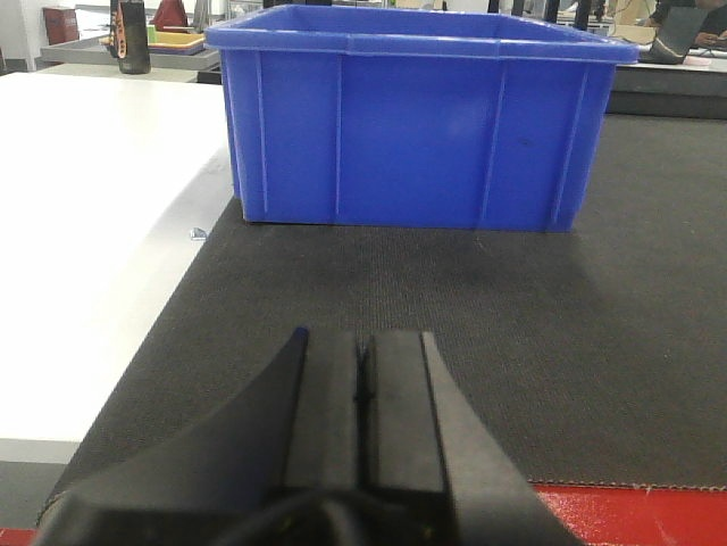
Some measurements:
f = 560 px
1. Depth estimate for the white table at 92,228, please.
0.554 m
2. Let me know the depth of the spot at 347,129.
0.477 m
3. Kindly provide the distance between the white table at 92,228 and the spot at 462,80.
0.377 m
